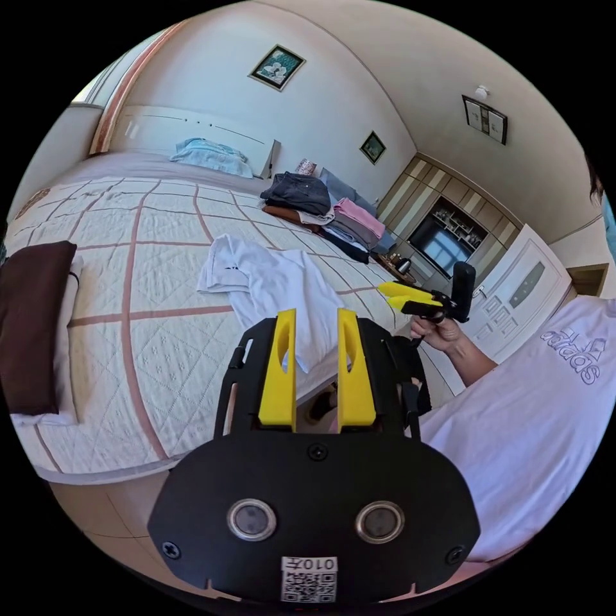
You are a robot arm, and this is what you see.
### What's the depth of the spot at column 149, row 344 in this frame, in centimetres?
Around 17.0 cm.

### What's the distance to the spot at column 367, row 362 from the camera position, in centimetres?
Around 8.3 cm.

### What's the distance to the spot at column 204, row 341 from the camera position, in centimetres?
Around 21.9 cm.

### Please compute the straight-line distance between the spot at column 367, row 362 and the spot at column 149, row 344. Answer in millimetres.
Around 246 mm.

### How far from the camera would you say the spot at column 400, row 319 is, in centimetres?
Around 73.0 cm.

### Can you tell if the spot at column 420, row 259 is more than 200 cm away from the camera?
Yes.

